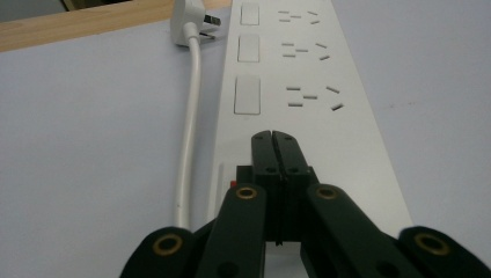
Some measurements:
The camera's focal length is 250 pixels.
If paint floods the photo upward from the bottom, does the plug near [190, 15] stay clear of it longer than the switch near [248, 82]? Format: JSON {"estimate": "yes"}
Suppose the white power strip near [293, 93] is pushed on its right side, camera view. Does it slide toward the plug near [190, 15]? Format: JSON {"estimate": "yes"}
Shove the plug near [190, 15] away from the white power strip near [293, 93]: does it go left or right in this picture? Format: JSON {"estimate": "left"}
